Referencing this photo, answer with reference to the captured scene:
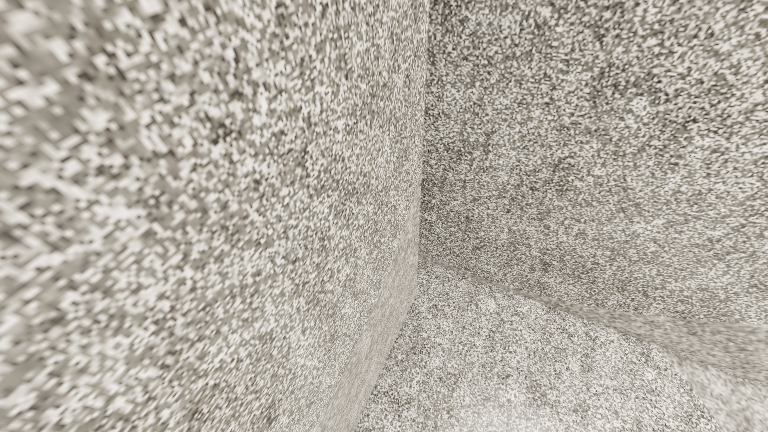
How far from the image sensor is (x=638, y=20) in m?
0.620

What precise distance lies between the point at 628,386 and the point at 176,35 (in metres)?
1.710

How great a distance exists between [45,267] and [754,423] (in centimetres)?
196.7

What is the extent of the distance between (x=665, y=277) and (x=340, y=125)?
4.059 feet

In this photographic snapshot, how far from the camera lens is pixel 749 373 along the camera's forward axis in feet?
3.834

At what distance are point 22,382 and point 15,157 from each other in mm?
147

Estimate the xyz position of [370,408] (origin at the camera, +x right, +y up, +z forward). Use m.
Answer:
(-0.054, -0.776, 1.211)

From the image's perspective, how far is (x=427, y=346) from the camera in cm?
135.3

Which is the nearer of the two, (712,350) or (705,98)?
(705,98)

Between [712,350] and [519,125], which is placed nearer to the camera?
[519,125]

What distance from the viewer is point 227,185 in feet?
0.953

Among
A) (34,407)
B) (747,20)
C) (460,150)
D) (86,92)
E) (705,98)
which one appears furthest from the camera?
(460,150)

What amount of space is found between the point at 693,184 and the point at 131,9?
114.3 centimetres

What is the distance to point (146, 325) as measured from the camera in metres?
0.259

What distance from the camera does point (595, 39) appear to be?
67.1 cm

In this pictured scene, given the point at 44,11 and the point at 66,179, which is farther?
the point at 66,179

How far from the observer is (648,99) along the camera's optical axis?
705mm

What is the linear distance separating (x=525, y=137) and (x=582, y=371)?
1032mm

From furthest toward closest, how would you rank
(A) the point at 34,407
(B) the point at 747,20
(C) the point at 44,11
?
(B) the point at 747,20
(A) the point at 34,407
(C) the point at 44,11

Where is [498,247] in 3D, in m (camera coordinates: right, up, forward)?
(0.498, -0.137, 1.305)

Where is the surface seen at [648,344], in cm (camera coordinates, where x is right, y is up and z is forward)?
(114.8, -55.8, 130.3)

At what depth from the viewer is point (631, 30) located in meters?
0.635

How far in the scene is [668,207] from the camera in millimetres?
860
